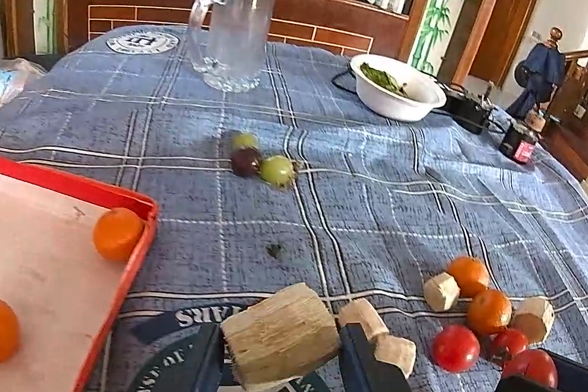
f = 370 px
Width-wise, the pale wooden block at pixel column 286, row 335 comes in at 34 millimetres.
Of the pale wooden block at pixel column 286, row 335 and the red-rimmed white tray, the shallower in depth is the pale wooden block.
